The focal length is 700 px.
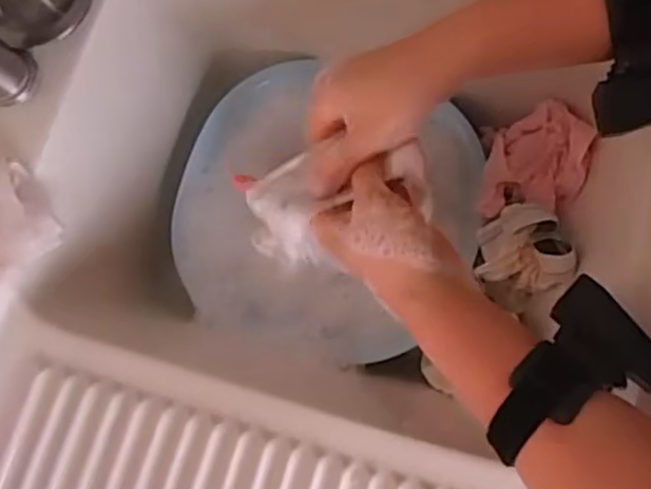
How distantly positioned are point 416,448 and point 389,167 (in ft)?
0.558

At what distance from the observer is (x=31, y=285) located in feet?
1.543

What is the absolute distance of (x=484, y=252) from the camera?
52.5 centimetres

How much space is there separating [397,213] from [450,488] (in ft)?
0.536

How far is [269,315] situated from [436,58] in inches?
9.47

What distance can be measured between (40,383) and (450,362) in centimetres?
26.1

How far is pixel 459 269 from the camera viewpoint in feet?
1.274

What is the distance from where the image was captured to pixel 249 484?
424mm

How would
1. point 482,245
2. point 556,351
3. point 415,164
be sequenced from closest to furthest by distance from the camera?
point 556,351 → point 415,164 → point 482,245

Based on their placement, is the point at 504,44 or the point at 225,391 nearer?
the point at 504,44

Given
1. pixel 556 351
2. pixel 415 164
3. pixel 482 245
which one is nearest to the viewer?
pixel 556 351

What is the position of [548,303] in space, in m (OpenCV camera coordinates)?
(0.169, 0.044, 0.513)

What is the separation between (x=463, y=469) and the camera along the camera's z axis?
1.332 ft

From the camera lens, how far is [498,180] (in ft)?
1.709

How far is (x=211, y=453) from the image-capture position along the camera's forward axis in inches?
16.91

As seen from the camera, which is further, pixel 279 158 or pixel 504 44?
pixel 279 158

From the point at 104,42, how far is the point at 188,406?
0.283m

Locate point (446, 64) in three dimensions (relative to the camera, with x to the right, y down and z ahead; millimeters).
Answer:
(71, -104, 396)

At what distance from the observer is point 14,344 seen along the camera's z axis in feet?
1.486

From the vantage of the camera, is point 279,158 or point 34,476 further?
point 279,158

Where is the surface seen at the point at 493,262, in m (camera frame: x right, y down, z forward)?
(0.127, 0.013, 0.514)

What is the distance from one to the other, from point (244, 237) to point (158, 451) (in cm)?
18.6

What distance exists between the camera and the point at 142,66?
0.567 m
